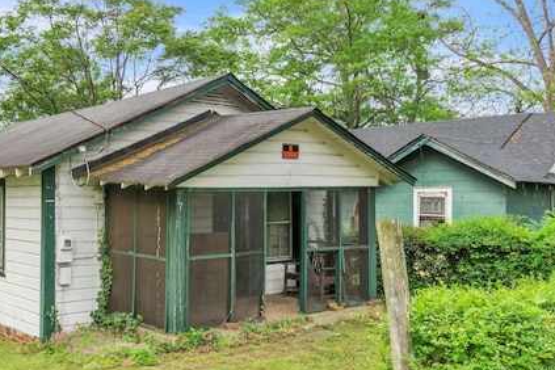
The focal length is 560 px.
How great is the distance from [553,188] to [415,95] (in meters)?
13.5

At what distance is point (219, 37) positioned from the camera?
2901cm

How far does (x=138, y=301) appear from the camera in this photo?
8.05 m

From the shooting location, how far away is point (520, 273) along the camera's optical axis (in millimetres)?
10469

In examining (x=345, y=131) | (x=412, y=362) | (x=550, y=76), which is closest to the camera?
(x=412, y=362)

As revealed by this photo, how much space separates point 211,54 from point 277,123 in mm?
20089

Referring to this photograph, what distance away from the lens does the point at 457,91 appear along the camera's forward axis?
28309mm

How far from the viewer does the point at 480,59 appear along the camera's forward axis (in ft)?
88.9

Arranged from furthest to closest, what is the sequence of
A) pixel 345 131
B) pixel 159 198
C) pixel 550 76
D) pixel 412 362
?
pixel 550 76 → pixel 345 131 → pixel 159 198 → pixel 412 362

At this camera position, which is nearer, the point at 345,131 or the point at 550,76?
the point at 345,131

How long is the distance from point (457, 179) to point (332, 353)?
9237mm

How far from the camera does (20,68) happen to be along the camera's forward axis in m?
26.1

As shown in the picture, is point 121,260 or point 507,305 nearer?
point 507,305

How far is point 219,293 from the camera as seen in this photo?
8.10 metres

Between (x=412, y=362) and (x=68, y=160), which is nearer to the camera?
(x=412, y=362)

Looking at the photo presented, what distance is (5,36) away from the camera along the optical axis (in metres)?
25.9

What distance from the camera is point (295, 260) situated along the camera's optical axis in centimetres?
1148

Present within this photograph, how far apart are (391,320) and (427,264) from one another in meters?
8.35

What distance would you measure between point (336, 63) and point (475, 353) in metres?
25.9

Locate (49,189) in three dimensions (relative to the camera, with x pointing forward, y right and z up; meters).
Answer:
(7.93, -3.30, -0.06)

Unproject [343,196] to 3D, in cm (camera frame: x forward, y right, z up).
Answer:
(991, 112, -20)

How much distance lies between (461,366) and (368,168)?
7139mm

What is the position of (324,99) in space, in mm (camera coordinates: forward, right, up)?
(27173, 2188, 4034)
